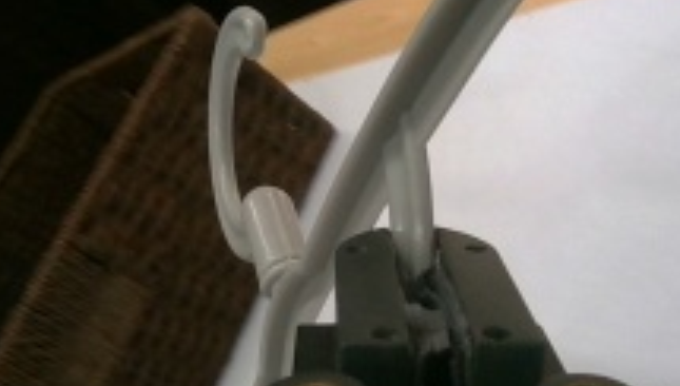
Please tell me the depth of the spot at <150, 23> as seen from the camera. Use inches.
Around 57.8 inches
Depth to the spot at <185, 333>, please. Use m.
Around 0.379 metres
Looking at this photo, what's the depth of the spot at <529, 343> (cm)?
Around 7.5 centimetres
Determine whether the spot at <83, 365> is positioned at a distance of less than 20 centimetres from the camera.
No
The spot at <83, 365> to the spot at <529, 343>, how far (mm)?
Around 315 millimetres
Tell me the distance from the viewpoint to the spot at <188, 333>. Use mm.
Around 380 millimetres
